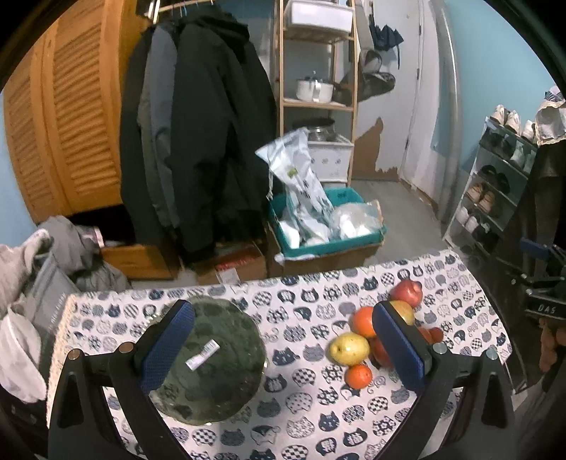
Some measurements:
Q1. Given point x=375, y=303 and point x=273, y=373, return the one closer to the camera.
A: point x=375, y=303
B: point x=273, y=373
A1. B

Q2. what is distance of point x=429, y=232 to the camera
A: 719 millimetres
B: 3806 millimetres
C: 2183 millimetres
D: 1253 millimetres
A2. D

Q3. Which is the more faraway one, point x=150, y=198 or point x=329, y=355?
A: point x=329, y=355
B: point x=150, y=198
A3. B

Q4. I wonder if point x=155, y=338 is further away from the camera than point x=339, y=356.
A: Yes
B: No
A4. B

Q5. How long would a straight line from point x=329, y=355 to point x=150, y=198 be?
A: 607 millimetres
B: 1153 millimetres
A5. A

